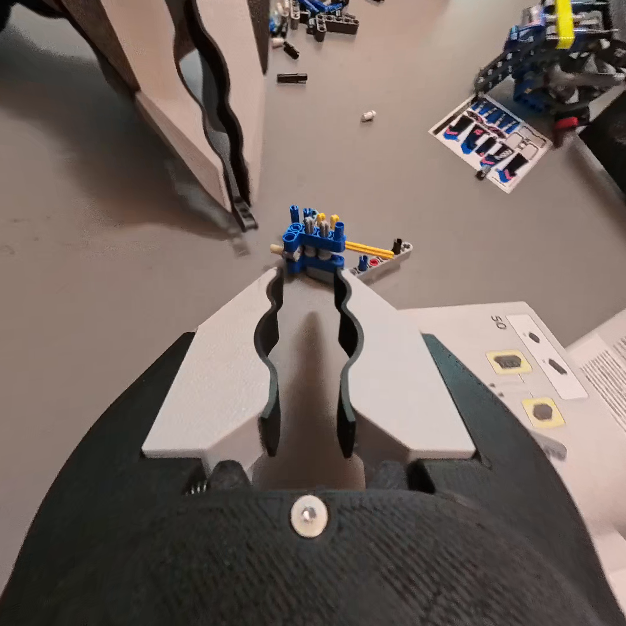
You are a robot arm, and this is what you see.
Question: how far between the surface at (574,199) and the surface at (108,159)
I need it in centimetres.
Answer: Approx. 34.0 cm.

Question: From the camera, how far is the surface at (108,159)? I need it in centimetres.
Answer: Approx. 19.1 cm.

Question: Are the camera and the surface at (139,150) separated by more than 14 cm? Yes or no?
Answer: Yes.

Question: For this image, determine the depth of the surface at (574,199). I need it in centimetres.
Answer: Approx. 24.4 cm.

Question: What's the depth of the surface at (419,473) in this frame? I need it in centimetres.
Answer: Approx. 6.5 cm.

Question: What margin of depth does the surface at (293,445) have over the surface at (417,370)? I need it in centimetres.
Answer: Approx. 7.5 cm.

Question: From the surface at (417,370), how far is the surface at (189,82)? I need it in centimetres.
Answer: Approx. 26.4 cm.

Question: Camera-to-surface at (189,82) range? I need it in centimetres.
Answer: Approx. 22.4 cm.

